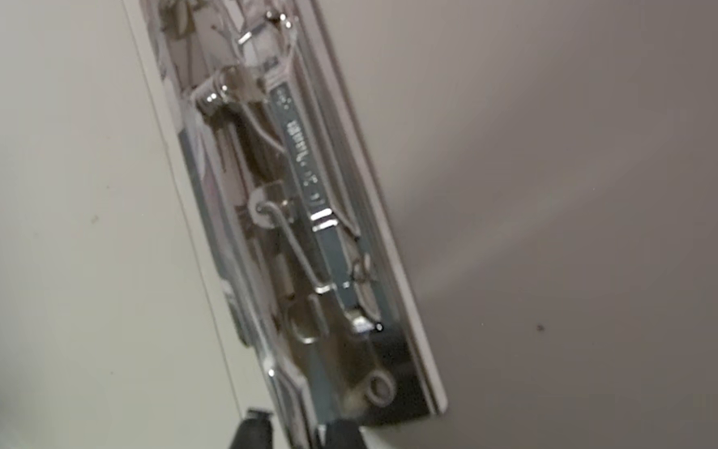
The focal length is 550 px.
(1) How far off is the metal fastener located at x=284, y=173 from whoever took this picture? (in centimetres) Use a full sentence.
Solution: In camera coordinates, the metal fastener located at x=284, y=173 has a depth of 10.6 cm.
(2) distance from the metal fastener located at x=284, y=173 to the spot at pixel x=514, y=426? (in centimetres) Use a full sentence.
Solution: Taking depth into account, the metal fastener located at x=284, y=173 and the spot at pixel x=514, y=426 are 5.7 cm apart.
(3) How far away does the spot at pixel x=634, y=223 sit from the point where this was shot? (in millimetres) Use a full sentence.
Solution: The z-distance from the camera to the spot at pixel x=634, y=223 is 84 mm.
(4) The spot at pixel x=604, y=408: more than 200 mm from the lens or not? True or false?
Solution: False
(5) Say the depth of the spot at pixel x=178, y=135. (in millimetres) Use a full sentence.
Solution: The spot at pixel x=178, y=135 lies at roughly 117 mm from the camera.
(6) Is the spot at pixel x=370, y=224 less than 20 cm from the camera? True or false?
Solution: True
